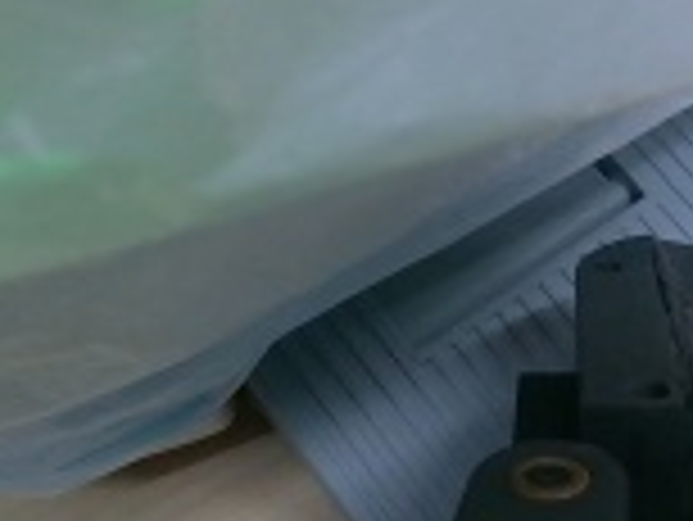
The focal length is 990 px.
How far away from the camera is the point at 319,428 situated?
120 mm

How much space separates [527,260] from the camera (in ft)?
0.39

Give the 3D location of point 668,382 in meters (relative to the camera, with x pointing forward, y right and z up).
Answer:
(0.075, 0.025, -0.010)

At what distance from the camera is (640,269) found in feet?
0.31

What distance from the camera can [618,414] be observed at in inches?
2.88

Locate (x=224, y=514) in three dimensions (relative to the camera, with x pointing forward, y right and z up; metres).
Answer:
(0.118, -0.013, -0.029)

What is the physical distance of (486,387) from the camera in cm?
11.3

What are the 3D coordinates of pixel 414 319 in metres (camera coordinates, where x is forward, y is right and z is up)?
(0.126, 0.009, -0.007)

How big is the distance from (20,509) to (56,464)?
0.01m

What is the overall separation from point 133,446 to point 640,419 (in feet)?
0.20

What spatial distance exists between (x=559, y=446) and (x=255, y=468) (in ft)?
0.19

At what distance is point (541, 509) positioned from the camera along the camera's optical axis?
0.07m

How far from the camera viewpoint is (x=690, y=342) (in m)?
0.08

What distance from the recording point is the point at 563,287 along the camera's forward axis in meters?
0.12

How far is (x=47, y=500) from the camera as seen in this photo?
0.12 metres
